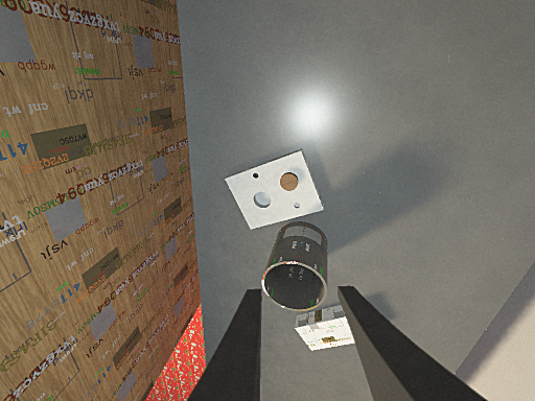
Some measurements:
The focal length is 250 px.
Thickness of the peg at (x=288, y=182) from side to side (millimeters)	28
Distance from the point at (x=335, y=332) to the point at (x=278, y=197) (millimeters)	292
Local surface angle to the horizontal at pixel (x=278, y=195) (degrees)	1
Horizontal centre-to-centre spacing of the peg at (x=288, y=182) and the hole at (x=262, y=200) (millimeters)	58
